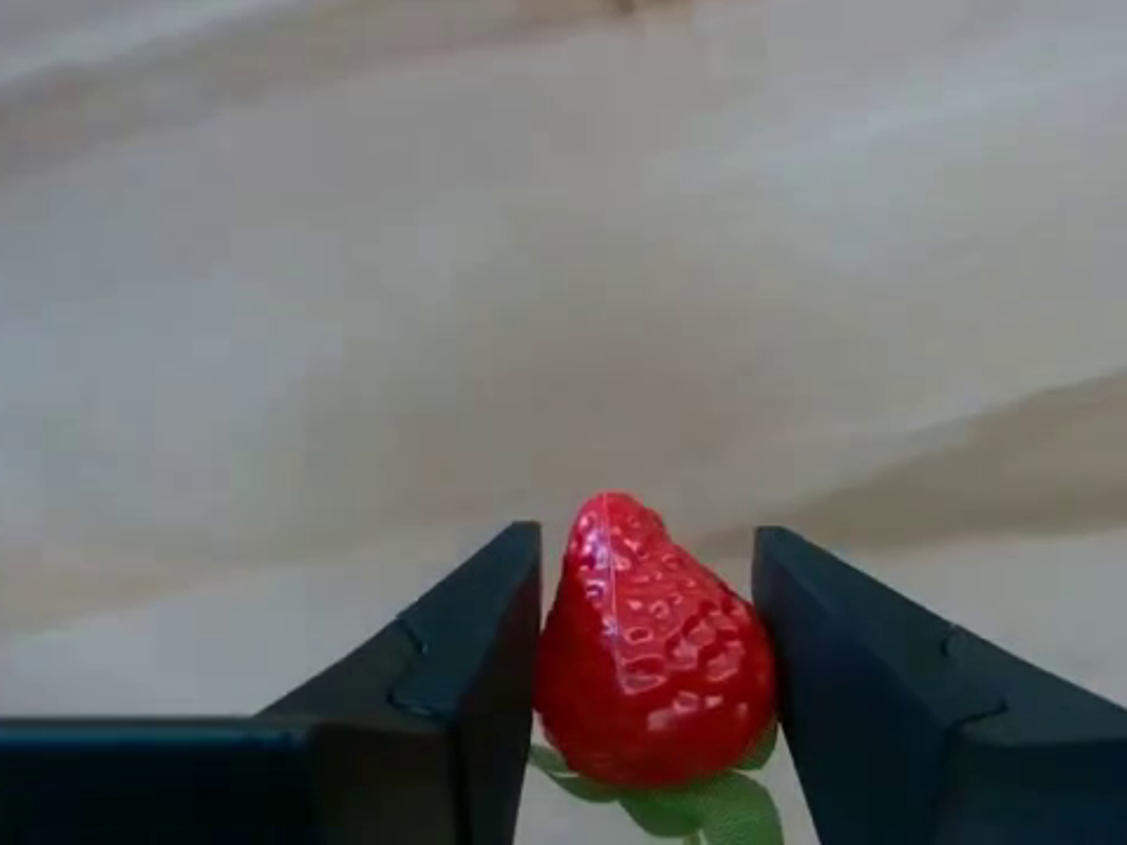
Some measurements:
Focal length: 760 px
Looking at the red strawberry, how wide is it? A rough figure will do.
30 mm
